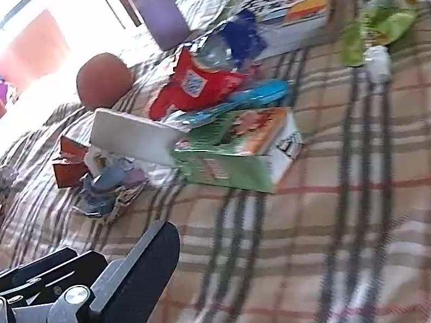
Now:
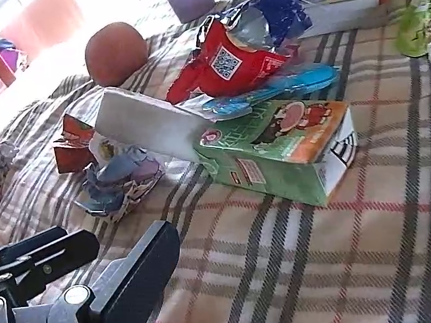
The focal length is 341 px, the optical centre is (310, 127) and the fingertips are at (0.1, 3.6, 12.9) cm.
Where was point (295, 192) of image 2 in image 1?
[249, 182]
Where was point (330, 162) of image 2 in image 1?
[276, 156]
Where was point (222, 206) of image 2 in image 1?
[195, 200]
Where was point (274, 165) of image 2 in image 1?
[230, 161]
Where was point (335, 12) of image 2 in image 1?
[289, 34]
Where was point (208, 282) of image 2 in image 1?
[184, 261]
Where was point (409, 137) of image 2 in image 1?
[344, 132]
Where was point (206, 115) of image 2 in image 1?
[181, 127]
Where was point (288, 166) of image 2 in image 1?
[240, 159]
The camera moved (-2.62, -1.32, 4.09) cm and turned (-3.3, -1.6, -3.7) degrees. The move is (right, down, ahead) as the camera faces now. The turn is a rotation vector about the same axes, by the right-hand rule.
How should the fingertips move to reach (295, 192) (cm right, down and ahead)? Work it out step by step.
Match in image 1: (249, 182)
Lens distortion: small
With the camera's turn undone = (249, 182) rotated by (3.3, 1.6, 3.7) degrees = (256, 158)
Disparity in x = 256 - 295 = -39 px
Pixels from centre = 256 - 310 = -54 px
Depth = (focal length * move right - pixels from centre * move ahead) / disparity = (341 * (-2.62) - (-54) * 4.09) / (-39) = (-893.42 - (-220.86)) / (-39) = -672.56 / (-39) = 17.2 cm
Right of the camera = (x - centre x) * depth / focal length = (295 - 310) * 17.2 / 341 = -0.8 cm
Down from the camera = (y - centre y) * depth / focal length = (192 - 127) * 17.2 / 341 = 3.3 cm
Offset = (right, down, depth) - fingertips = (-0.8, 3.3, 17.2) - (0.1, 3.6, 12.9) = (-0.9, -0.3, 4.3) cm
Between the fingers? no
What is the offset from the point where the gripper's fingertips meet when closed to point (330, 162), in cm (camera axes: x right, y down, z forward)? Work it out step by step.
Match in image 1: (276, 156)
Lens distortion: small
With the camera's turn undone = (276, 156) rotated by (3.3, 1.6, 3.7) degrees = (285, 134)
Disparity in x = 285 - 330 = -45 px
Pixels from centre = 285 - 310 = -25 px
Depth = (focal length * move right - pixels from centre * move ahead) / disparity = (341 * (-2.62) - (-25) * 4.09) / (-45) = (-893.42 - (-102.25)) / (-45) = -791.17 / (-45) = 17.6 cm
Right of the camera = (x - centre x) * depth / focal length = (330 - 310) * 17.6 / 341 = 1.0 cm
Down from the camera = (y - centre y) * depth / focal length = (162 - 127) * 17.6 / 341 = 1.8 cm
Offset = (right, down, depth) - fingertips = (1.0, 1.8, 17.6) - (0.1, 3.6, 12.9) = (0.9, -1.8, 4.7) cm
Between the fingers? no
